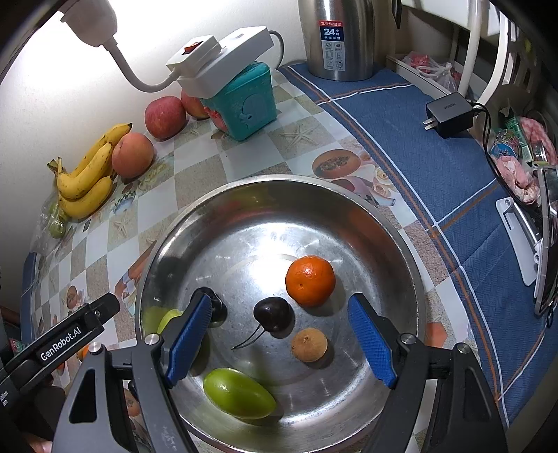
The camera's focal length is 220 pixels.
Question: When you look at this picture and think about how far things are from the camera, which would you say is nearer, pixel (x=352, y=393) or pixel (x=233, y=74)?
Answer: pixel (x=352, y=393)

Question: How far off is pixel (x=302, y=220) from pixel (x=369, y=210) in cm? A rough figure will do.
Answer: 6

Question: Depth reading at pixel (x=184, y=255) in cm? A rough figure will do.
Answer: 19

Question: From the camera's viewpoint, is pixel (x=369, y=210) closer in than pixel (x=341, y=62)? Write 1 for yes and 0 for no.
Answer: 1

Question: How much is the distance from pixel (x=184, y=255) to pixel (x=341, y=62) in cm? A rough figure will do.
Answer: 36

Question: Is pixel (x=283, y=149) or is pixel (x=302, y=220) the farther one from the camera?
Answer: pixel (x=283, y=149)

